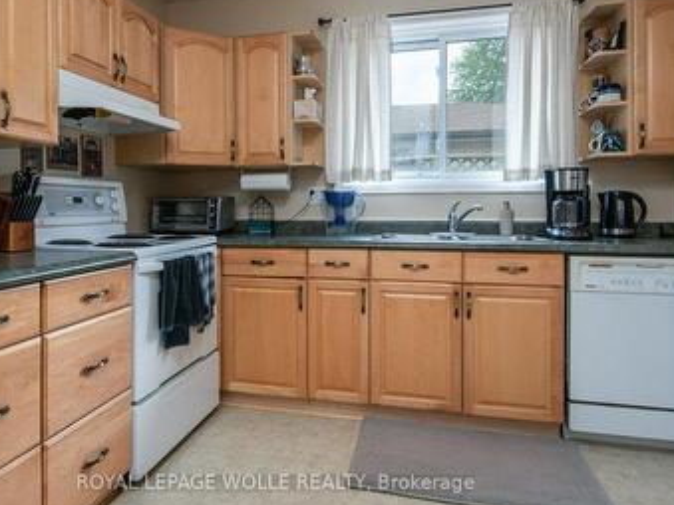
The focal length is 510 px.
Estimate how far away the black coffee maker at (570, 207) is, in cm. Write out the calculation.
Endpoints: (566, 166), (568, 239)
Real span ~ 38.1 cm
Apparent span = sqrt((568 - 566)**2 + (239 - 166)**2) = 73 px
Distance = focal length * real span / apparent span = 510 * 38.1 / 73 = 266.2 cm
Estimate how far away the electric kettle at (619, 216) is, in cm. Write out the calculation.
Endpoints: (598, 213), (647, 213)
Real span ~ 25.6 cm
Apparent span = 647 - 598 = 49 px
Distance = focal length * real span / apparent span = 510 * 25.6 / 49 = 266.4 cm
